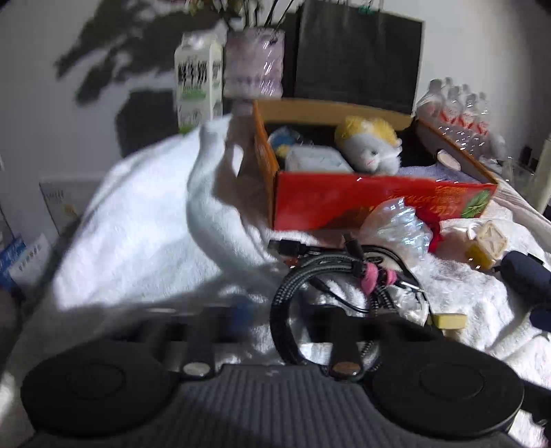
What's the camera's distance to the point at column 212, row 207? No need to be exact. It's roughly 0.25 m from the lens.
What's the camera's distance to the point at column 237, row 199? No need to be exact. It's roughly 0.27 m from the lens.
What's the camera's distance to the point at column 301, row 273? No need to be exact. It's roughly 0.15 m from the lens.
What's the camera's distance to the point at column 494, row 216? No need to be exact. It's roughly 0.30 m from the lens.
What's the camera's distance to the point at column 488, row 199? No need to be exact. It's roughly 0.27 m from the lens.
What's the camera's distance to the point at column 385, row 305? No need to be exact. It's roughly 0.16 m from the lens.
